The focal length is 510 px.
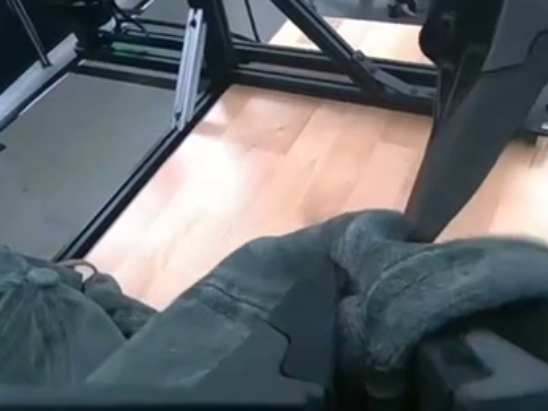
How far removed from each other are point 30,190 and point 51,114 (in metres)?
0.53

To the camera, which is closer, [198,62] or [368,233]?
[368,233]

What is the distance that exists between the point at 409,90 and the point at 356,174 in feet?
0.45

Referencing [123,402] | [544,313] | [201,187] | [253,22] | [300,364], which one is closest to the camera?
[123,402]

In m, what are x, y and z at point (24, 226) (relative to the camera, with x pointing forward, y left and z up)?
(1.965, 0.940, -0.080)

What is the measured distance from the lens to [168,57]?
77.0 centimetres

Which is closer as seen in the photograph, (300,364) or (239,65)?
(300,364)

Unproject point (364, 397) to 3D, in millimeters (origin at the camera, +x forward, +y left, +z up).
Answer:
(81, -14, -30)

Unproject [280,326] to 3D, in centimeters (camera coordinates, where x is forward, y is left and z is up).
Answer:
(7.2, -0.1, -1.7)

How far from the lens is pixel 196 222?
1.813 feet

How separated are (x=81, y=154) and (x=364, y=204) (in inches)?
75.74

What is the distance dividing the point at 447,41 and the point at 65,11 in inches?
29.96

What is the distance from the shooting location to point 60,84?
2.64 m

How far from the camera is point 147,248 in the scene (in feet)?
1.77

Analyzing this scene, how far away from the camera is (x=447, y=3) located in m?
0.13

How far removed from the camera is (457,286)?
80mm

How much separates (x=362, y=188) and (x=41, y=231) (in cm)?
168.2

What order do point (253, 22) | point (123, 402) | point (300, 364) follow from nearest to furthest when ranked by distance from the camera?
point (123, 402) < point (300, 364) < point (253, 22)

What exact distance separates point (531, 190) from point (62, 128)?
7.404 ft

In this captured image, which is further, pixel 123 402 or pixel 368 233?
pixel 368 233

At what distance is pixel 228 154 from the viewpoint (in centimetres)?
61.9

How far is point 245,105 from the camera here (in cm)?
68.0

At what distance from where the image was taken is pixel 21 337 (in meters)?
0.28
